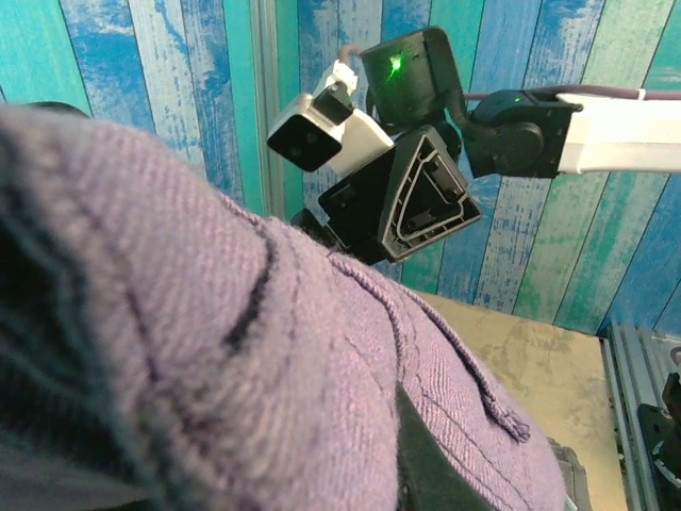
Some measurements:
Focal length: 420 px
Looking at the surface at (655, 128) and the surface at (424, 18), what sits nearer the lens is the surface at (655, 128).
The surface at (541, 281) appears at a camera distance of 80.7 cm.
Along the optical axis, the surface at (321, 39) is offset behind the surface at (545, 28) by 14.3 cm.
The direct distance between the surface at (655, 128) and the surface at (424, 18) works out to 47.8 cm.
